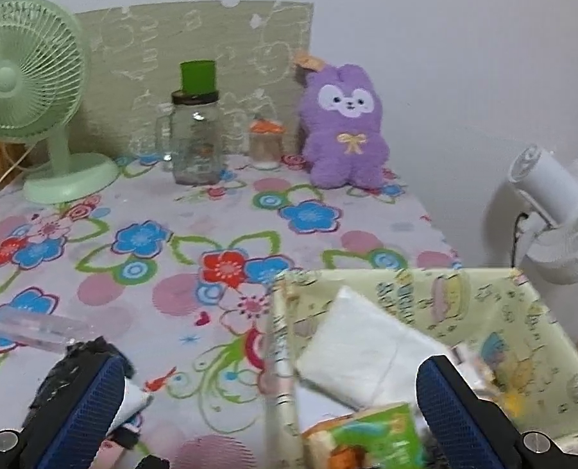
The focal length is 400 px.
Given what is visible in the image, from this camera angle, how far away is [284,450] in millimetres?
151

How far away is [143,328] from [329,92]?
0.453 metres

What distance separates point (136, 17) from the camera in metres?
0.564

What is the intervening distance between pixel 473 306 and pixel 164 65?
23.71 inches

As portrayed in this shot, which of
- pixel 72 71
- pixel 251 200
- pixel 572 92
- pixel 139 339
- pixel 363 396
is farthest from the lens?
pixel 572 92

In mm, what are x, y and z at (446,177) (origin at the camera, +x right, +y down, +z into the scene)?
(329, -120, 778)

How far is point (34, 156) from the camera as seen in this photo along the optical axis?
662 mm

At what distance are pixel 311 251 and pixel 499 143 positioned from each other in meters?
0.557

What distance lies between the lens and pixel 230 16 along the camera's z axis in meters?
0.586

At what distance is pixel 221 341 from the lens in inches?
12.92

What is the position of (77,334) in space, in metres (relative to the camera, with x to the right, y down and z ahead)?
(-0.184, 0.087, 0.303)

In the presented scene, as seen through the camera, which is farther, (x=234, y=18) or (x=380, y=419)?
(x=234, y=18)

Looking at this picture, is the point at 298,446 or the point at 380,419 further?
the point at 380,419

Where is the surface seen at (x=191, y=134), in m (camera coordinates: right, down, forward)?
(-0.139, -0.145, 0.546)

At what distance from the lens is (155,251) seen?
43.7cm

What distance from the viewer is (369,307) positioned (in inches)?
9.76

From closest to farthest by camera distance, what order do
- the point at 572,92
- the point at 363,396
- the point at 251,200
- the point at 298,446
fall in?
the point at 298,446
the point at 363,396
the point at 251,200
the point at 572,92

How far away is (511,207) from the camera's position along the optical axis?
830 mm

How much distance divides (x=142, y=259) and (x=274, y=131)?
29.1cm

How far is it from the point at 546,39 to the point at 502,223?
44.4 centimetres

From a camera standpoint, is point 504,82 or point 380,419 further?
point 504,82

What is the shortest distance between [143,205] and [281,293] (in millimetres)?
363

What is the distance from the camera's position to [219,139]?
578 millimetres
